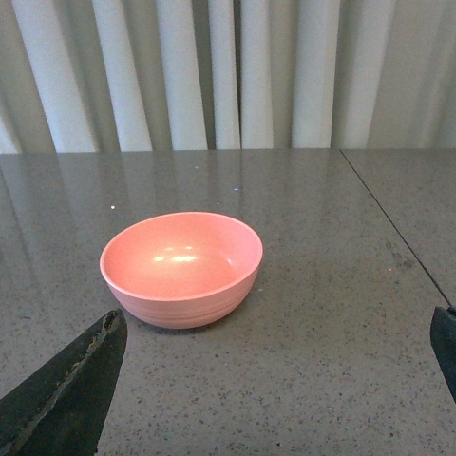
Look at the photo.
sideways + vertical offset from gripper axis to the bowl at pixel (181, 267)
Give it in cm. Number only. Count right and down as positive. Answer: (-6.5, 15.6)
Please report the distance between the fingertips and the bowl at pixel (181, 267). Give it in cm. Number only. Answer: 29.5
